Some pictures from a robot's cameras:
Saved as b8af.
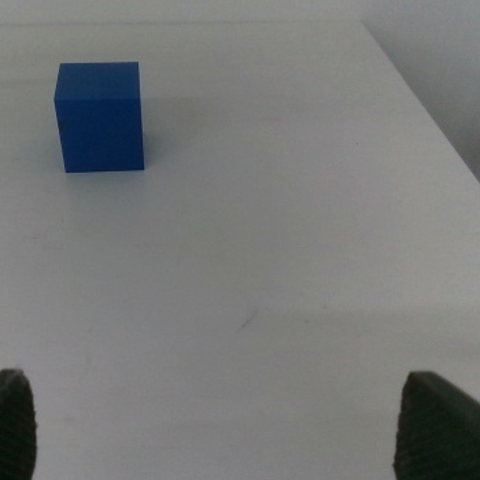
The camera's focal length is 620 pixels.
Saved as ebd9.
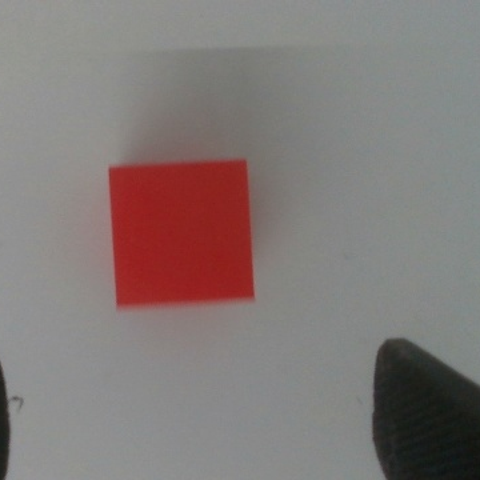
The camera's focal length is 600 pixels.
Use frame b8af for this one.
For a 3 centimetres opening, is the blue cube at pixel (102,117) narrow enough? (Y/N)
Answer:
N
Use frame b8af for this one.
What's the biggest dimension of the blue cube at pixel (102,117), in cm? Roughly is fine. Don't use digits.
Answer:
Seven centimetres
